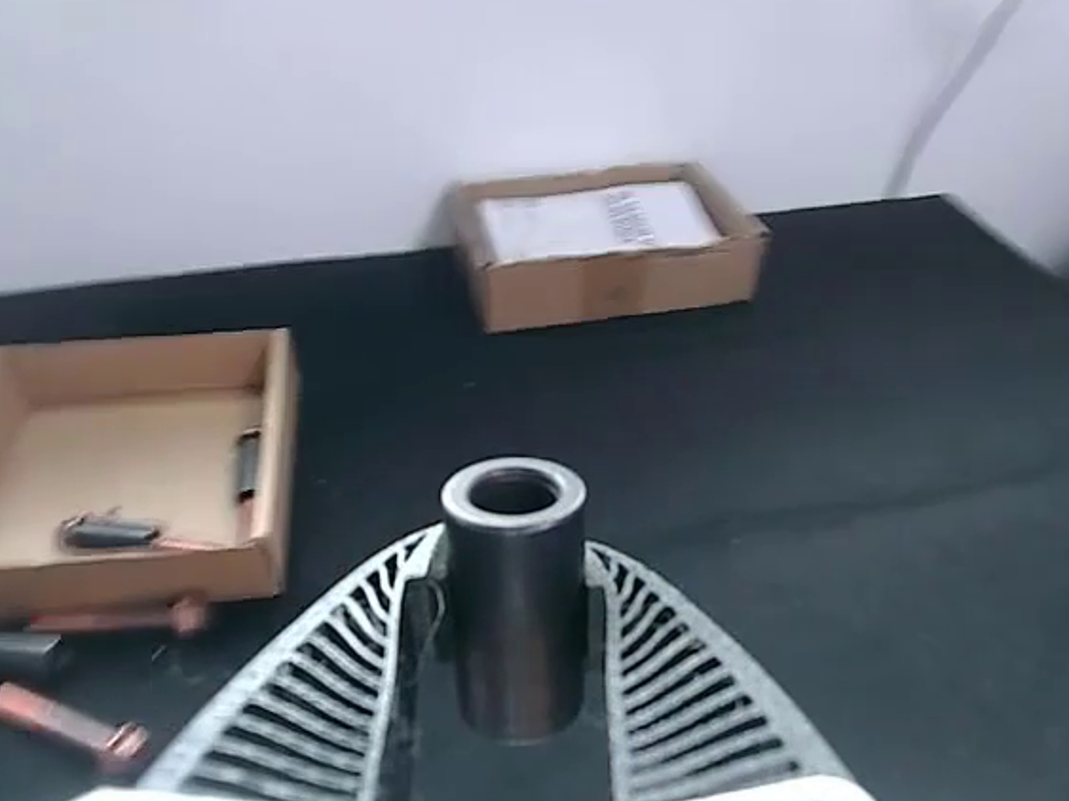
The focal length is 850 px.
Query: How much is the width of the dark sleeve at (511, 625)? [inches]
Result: Roughly 0.8 in.
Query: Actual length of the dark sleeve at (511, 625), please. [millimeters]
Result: Somewhere around 42 mm.
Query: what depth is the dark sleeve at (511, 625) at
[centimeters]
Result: Close to 11.9 cm.
